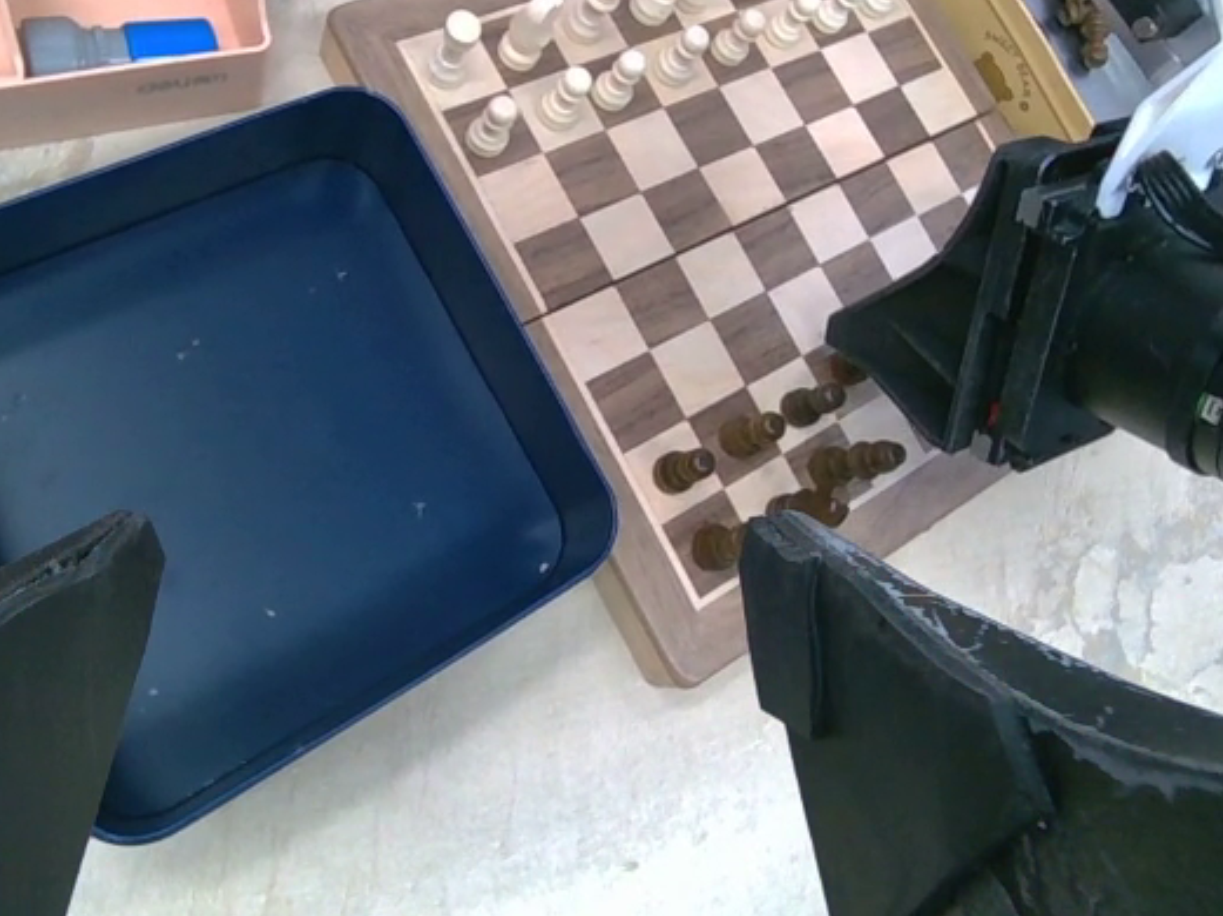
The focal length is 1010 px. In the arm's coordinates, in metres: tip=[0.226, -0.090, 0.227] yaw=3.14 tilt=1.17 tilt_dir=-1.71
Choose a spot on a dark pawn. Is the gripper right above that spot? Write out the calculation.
Dark pawn: pixel (684, 470)
Where the gripper would land: (301, 628)
Offset right in the picture ≈ 0.127 m
Offset up in the picture ≈ 0.054 m
Picture right, in the arm's axes = (cos(yaw), sin(yaw)) = (cos(3.14), sin(3.14)) = (-1.000, 0.002)
Picture up, in the arm's axes = (-sin(yaw), cos(yaw)) = (-0.002, -1.000)
Move = offset right × picture right + offset up × picture up = 0.127 × (-1.000, 0.002) + 0.054 × (-0.002, -1.000) = (-0.127, -0.054) m
Goal = tip + move = (0.226, -0.090) + (-0.127, -0.054) = (0.099, -0.144) m
Length of the move = √((-0.127)² + (-0.054)²) = 0.138 m
Lined up (within 0.02 m)? 0.138 ≥ 0.02, so no
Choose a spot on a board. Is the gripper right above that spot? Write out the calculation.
Board: pixel (684, 224)
Where the gripper would land: (301, 628)
Offset right in the picture ≈ 0.139 m
Offset up in the picture ≈ 0.159 m
Picture right, in the arm's axes = (cos(yaw), sin(yaw)) = (cos(3.14), sin(3.14)) = (-1.000, 0.002)
Picture up, in the arm's axes = (-sin(yaw), cos(yaw)) = (-0.002, -1.000)
Move = offset right × picture right + offset up × picture up = 0.139 × (-1.000, 0.002) + 0.159 × (-0.002, -1.000) = (-0.139, -0.159) m
Goal = tip + move = (0.226, -0.090) + (-0.139, -0.159) = (0.087, -0.249) m
Length of the move = √((-0.139)² + (-0.159)²) = 0.211 m
Lined up (within 0.02 m)? 0.211 ≥ 0.02, so no
